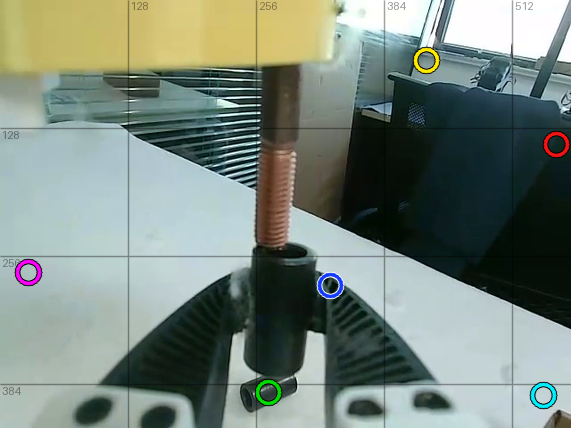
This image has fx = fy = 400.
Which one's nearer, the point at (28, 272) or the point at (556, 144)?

Closer: the point at (28, 272)

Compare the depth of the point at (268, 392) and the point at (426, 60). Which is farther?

The point at (426, 60) lies farther out.

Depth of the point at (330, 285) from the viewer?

Around 12.4cm.

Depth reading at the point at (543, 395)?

It's 32.0cm away.

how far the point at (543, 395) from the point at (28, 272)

It's about 42.5cm.

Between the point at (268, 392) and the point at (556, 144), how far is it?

I'd say 42.7cm.

